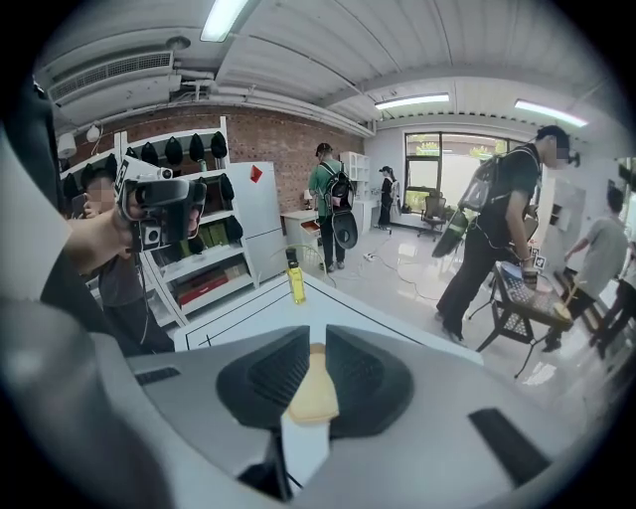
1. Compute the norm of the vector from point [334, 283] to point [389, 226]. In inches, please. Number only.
114.9
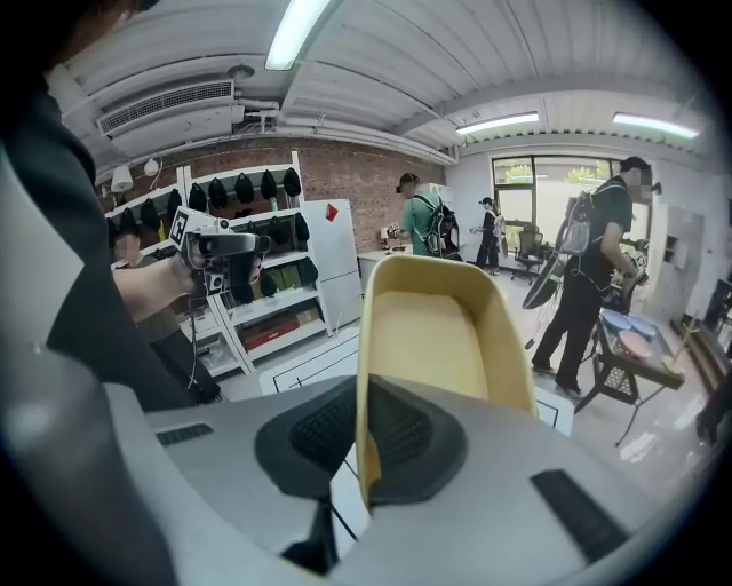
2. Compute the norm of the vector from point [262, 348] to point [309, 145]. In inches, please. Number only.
101.4
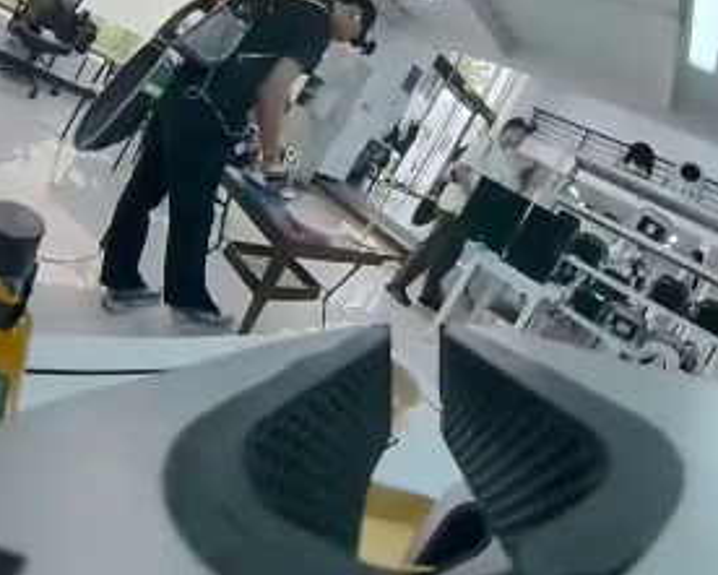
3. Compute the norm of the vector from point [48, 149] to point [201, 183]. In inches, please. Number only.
63.7
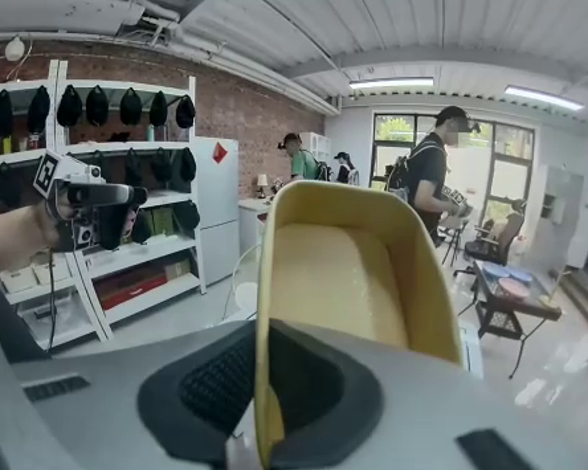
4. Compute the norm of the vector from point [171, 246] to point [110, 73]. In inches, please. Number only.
69.0
